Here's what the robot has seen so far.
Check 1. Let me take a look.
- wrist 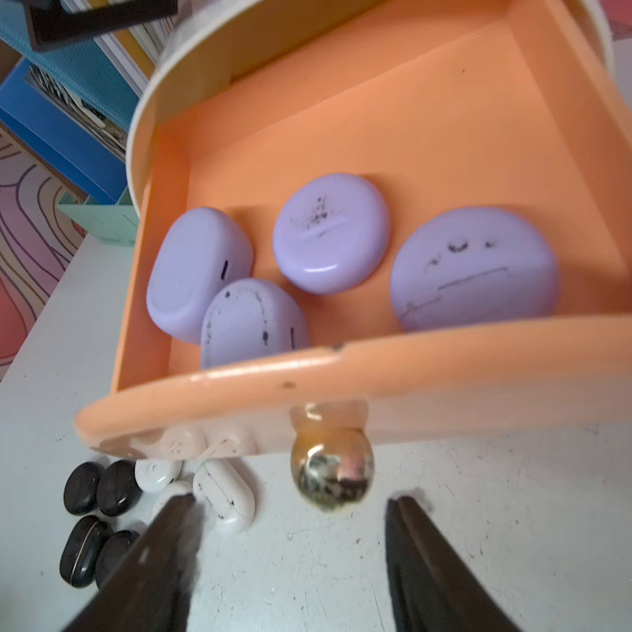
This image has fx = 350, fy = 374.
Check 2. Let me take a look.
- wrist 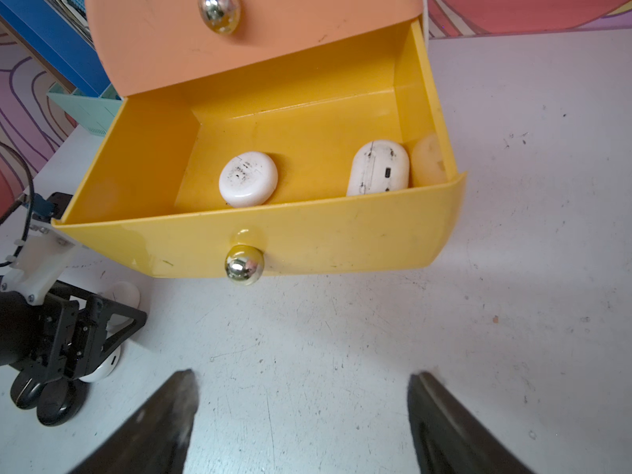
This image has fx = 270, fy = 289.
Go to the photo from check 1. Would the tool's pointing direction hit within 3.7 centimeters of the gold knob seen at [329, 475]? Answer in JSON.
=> {"value": true}
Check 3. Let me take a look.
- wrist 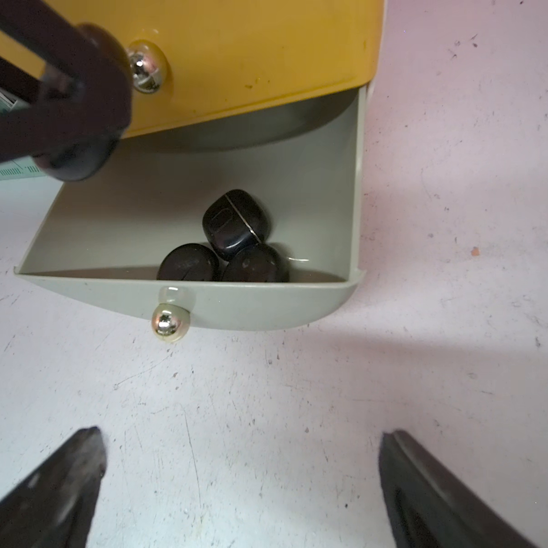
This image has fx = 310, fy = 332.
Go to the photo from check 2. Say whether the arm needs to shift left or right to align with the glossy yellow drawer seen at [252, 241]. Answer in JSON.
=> {"value": "left"}
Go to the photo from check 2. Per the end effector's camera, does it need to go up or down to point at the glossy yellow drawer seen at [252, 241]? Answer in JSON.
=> {"value": "up"}
